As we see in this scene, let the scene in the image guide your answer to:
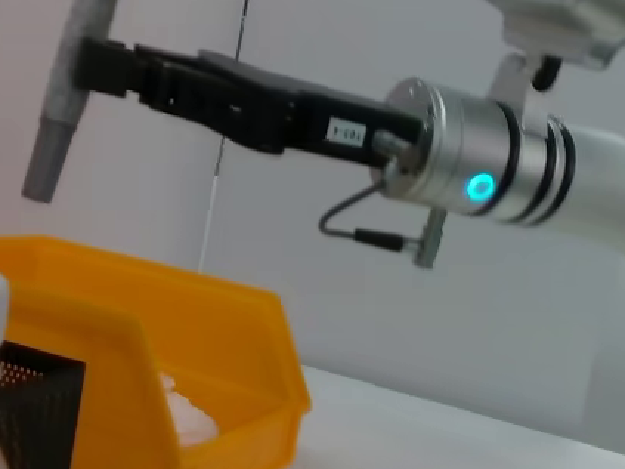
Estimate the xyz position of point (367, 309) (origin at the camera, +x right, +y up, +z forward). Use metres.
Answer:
(0.052, -0.072, 0.856)

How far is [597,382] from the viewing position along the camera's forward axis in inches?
94.62

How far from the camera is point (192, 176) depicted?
0.87 m

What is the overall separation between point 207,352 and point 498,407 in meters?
0.36

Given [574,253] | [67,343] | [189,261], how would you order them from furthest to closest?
[189,261] → [574,253] → [67,343]

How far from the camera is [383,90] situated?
850 millimetres

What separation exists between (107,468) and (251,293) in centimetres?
14.2

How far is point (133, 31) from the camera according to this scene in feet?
2.45

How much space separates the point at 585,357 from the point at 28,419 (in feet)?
1.86

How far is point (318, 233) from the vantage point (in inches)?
34.33

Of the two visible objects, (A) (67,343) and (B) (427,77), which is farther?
(B) (427,77)

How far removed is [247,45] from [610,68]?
1.144ft

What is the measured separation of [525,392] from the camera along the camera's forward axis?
0.81m

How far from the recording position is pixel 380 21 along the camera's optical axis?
850 millimetres

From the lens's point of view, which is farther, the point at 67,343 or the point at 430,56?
the point at 430,56

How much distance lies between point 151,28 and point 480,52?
293 mm

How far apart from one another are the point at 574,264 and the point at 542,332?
0.07m

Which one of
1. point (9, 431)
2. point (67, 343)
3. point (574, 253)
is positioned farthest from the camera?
point (574, 253)

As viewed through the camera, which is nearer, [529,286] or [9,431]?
[9,431]

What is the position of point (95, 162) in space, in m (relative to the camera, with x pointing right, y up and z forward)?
(-0.173, 0.058, 0.734)

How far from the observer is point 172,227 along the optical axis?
33.69 inches

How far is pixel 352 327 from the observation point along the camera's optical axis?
2.825ft

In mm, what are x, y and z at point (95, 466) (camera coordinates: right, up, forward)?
(-103, -110, 437)
